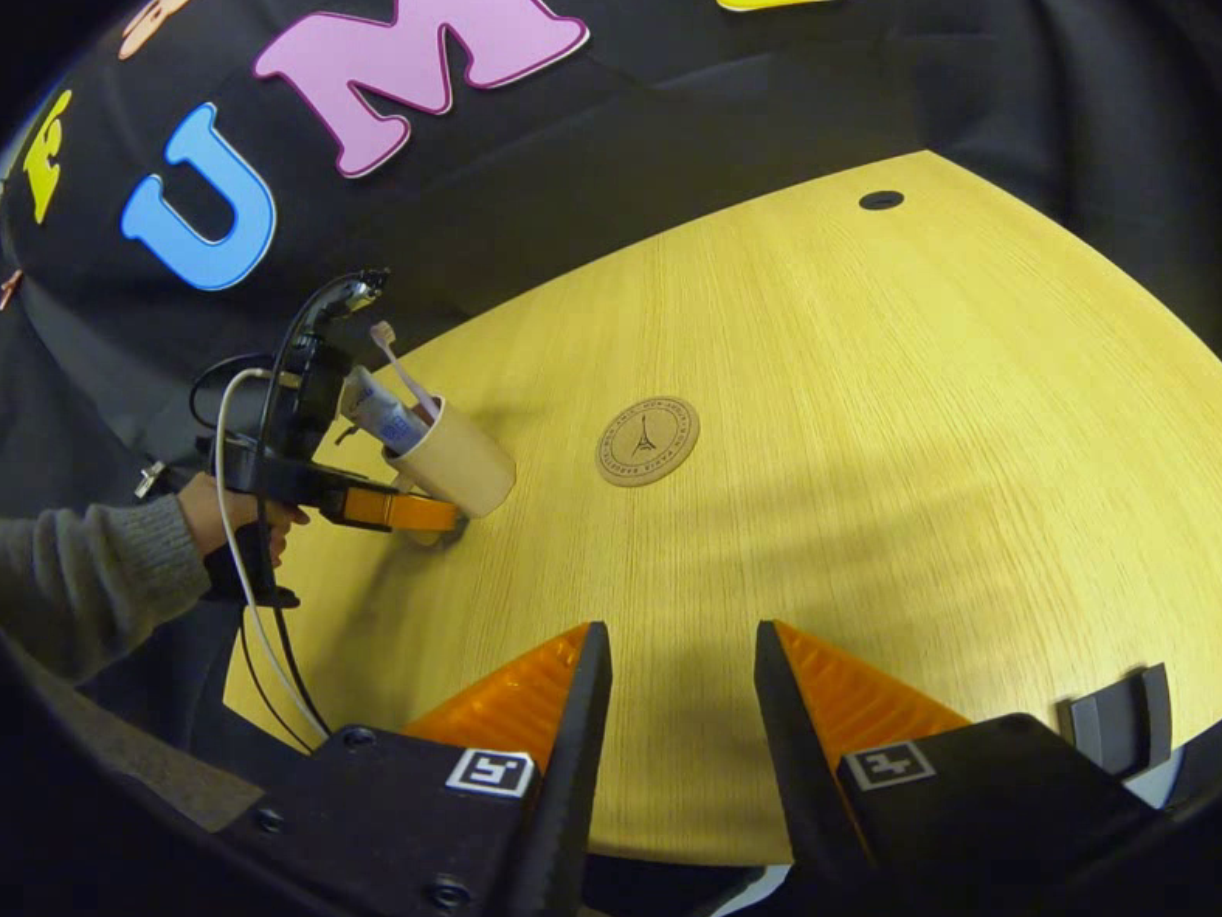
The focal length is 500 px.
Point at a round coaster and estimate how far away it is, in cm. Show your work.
Position in the image: (650, 433)
Edge pixels: (601, 471), (694, 409)
Size in the image = sqrt((694 - 601)**2 + (471 - 409)**2) = 112 px
Real size ~ 9.3 cm
Distance from the camera = focal length * real size / size in the image = 500 * 9.3 / 112 = 41.5 cm
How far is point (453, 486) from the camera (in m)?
0.39
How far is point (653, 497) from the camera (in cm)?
35.4
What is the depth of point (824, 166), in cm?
58.2
